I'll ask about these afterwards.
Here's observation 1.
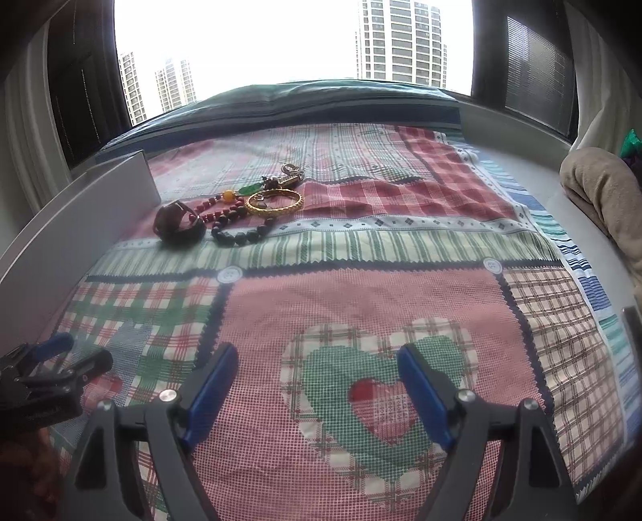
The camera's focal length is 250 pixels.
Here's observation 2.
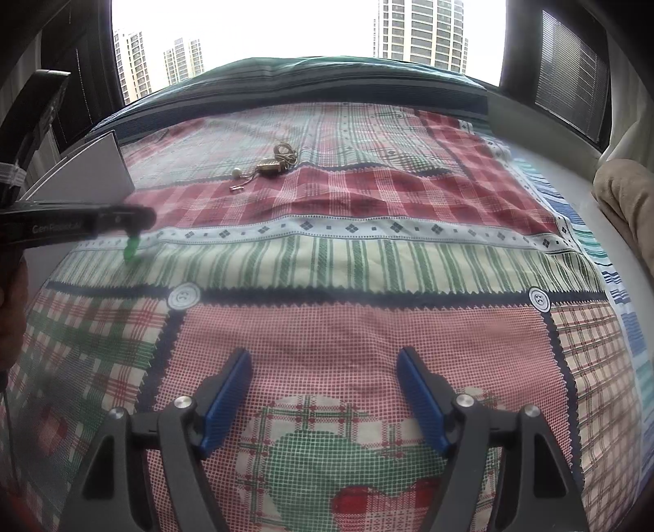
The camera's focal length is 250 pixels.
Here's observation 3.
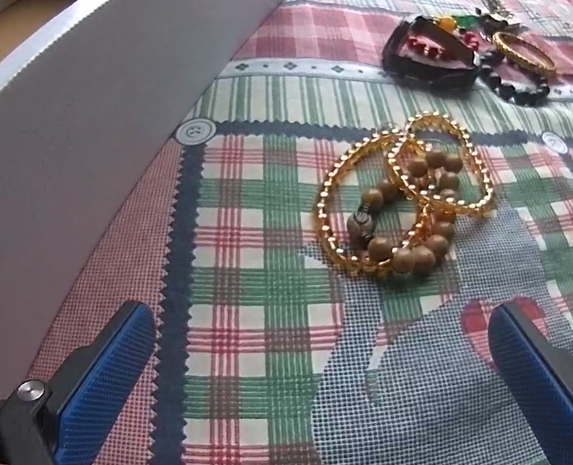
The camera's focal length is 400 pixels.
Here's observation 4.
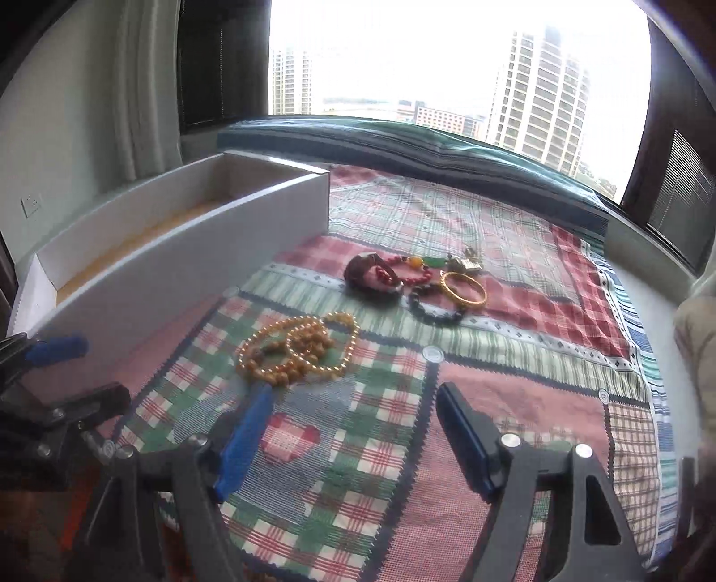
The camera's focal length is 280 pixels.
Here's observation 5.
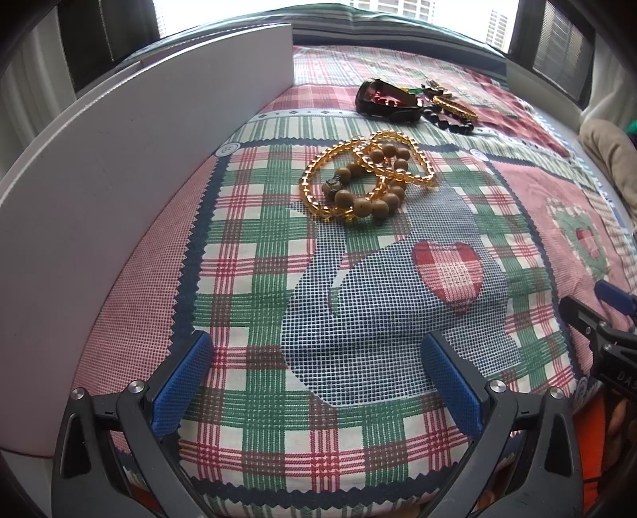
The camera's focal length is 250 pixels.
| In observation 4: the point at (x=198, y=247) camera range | 25.9 cm |
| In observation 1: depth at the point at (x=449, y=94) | 51.3 cm |
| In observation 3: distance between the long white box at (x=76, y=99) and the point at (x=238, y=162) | 9.5 cm |
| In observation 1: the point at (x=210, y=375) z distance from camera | 8.4 cm |
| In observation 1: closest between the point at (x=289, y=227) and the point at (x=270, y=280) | The point at (x=270, y=280) |
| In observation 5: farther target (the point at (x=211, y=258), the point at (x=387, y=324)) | The point at (x=211, y=258) |
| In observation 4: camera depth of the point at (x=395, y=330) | 28.8 cm |
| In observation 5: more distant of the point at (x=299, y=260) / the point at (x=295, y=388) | The point at (x=299, y=260) |
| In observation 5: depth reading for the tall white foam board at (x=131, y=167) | 11.2 cm |
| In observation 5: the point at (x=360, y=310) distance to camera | 11.2 cm |
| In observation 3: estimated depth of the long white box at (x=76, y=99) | 13.0 cm |
